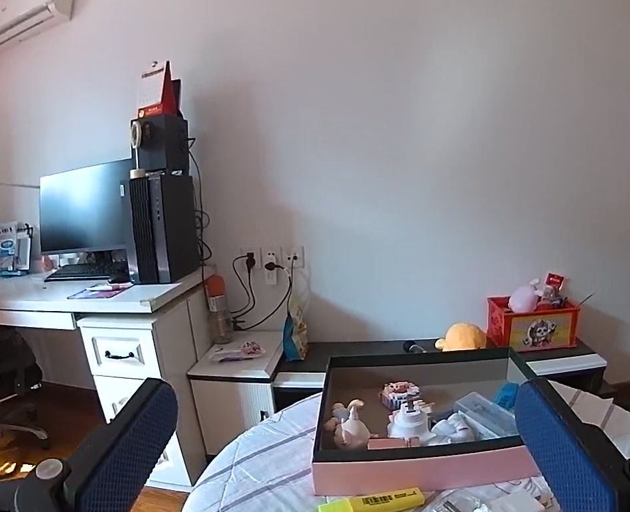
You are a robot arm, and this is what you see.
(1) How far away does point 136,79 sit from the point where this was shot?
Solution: 1.57 m.
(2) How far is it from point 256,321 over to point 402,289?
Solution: 0.59 m.
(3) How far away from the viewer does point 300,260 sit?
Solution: 1.59 m.
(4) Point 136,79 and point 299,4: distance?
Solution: 0.77 m.
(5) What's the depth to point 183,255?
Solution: 1.42 m.
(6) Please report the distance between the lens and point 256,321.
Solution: 1.62 m.
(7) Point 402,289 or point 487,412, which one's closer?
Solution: Point 487,412.
